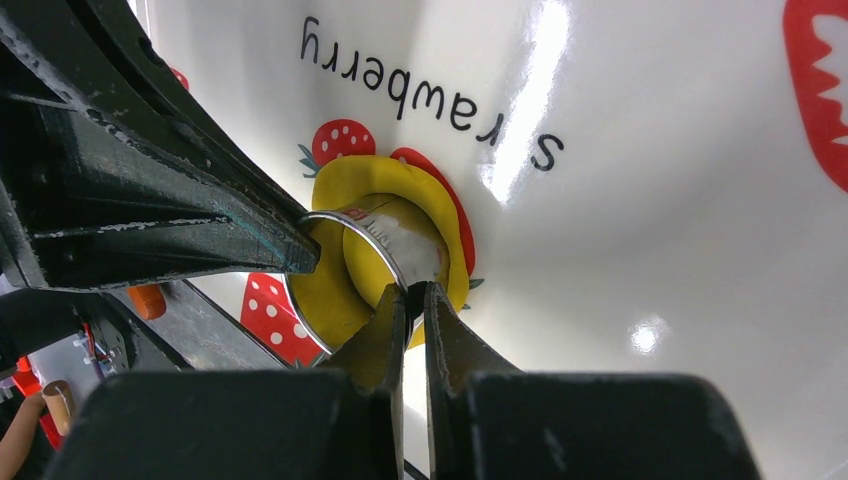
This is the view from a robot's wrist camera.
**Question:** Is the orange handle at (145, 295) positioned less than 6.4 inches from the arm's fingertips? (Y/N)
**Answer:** N.

